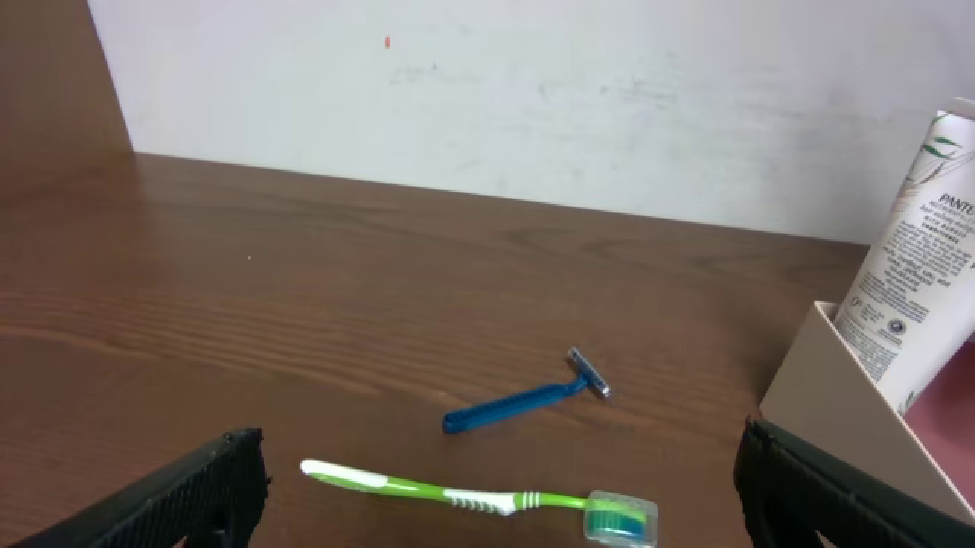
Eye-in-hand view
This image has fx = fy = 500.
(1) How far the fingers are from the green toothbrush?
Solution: Distance is 0.193 m.
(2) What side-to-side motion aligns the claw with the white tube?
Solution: Just about 0.207 m to the right.
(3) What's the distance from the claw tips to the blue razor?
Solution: Distance is 0.225 m.
